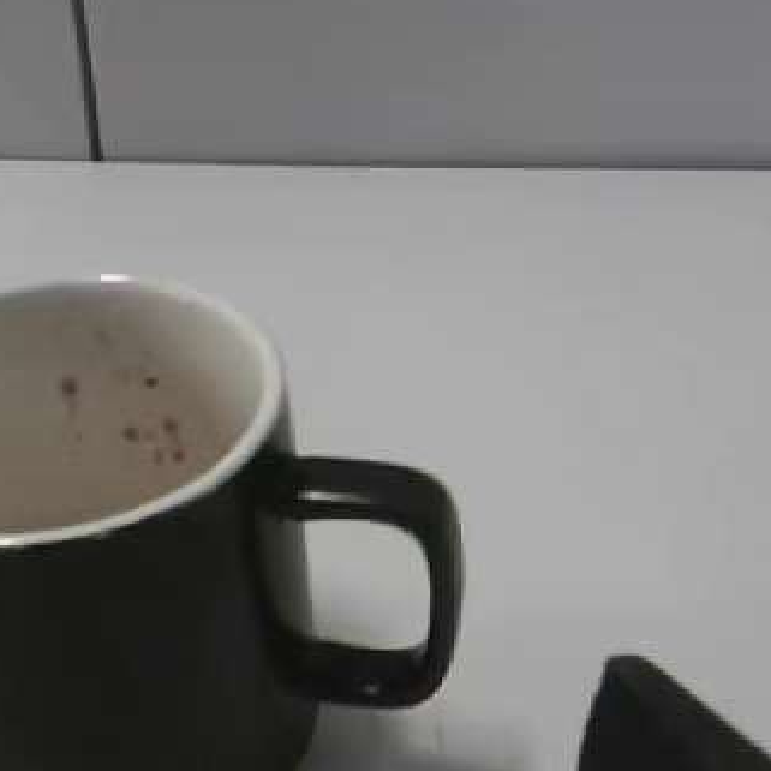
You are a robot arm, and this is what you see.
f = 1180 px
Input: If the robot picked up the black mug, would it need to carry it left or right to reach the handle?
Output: Right
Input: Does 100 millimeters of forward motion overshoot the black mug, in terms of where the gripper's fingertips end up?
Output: Nope
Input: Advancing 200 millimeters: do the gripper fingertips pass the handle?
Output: Yep
